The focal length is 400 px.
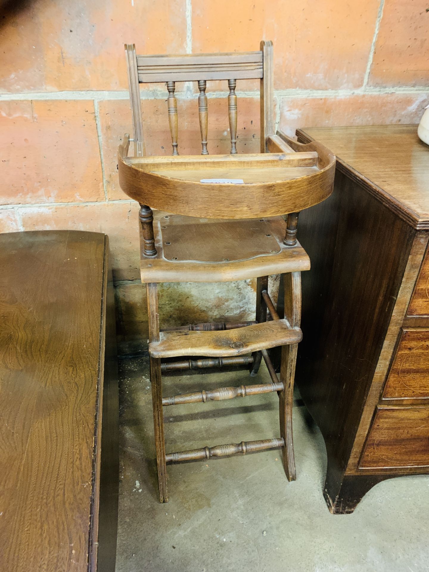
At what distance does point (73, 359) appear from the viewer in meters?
0.84

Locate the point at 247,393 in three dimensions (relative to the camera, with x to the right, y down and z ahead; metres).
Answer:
(0.09, 0.30, 1.11)

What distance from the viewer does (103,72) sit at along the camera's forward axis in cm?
117

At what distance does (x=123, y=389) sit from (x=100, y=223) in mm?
639

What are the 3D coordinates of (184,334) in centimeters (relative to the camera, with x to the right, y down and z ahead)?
(-7, 12, 95)

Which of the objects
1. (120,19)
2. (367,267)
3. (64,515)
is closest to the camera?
(64,515)

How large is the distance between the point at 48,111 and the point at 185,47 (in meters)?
0.45

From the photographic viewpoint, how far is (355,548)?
42.1 inches

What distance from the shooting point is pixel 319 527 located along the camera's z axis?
112 cm

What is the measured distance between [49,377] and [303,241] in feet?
2.96

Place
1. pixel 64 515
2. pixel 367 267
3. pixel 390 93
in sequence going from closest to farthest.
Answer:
pixel 64 515, pixel 367 267, pixel 390 93

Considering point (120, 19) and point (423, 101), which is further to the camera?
point (423, 101)

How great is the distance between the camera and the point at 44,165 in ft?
4.16

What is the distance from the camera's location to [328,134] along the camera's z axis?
1.19m

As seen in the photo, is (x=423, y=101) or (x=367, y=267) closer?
(x=367, y=267)

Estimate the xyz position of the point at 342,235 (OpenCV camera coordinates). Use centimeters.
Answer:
(33, -13, 101)

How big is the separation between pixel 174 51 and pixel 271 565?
1.46m

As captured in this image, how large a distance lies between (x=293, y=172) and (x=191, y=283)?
0.75 m

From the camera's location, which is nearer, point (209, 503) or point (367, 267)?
point (367, 267)

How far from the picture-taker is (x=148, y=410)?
4.75 feet

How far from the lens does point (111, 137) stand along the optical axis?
1260 mm

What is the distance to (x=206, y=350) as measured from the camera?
0.90 m

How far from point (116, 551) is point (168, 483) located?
24 cm
